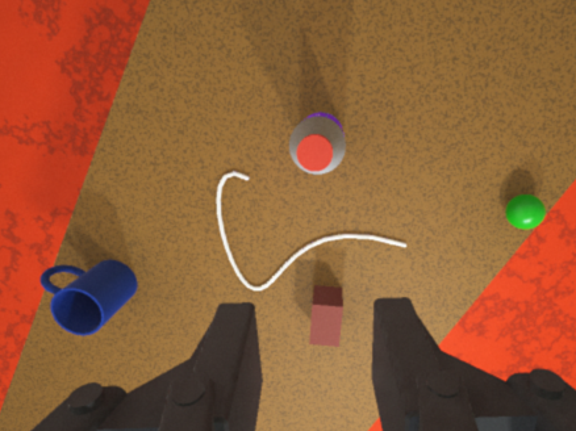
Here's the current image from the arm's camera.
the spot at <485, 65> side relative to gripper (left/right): Right.
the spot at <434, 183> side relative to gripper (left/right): Right.
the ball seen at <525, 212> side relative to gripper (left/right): Right.
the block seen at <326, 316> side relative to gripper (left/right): Right.
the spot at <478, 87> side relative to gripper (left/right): Right.
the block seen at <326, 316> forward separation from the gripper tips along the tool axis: 33.9 centimetres.
